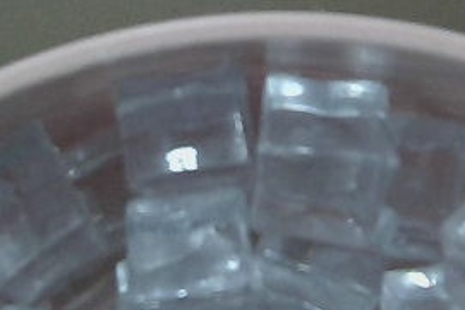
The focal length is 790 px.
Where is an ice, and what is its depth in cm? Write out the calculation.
Position in the image: (326, 156)
Endpoints: (318, 241), (334, 81)
Apparent span = sqrt((334 - 318)**2 + (241 - 81)**2) = 161 px
Physical span ~ 2.9 cm
Depth = focal length * physical span / apparent span = 790 * 2.9 / 161 = 14.2 cm
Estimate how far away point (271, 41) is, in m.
0.110
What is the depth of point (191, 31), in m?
0.105
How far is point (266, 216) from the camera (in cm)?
13.8
